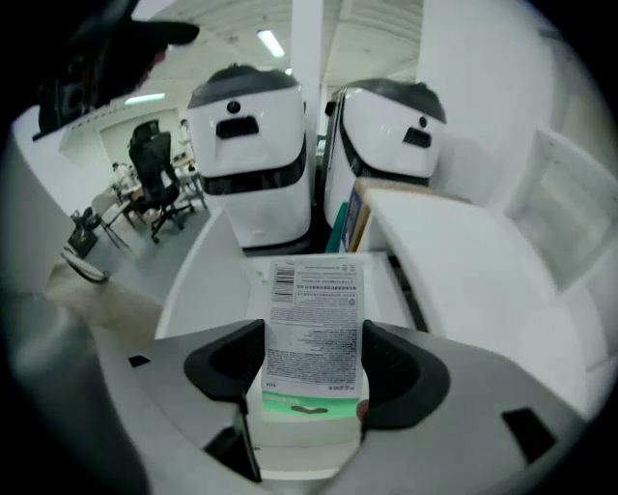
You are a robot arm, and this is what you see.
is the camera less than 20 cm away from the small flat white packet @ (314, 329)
yes
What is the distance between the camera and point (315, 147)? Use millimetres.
930 mm
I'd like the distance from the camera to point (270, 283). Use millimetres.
109 mm
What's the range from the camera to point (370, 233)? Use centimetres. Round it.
30 cm
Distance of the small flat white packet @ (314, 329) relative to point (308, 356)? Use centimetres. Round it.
2 cm
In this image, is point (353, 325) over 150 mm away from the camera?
no
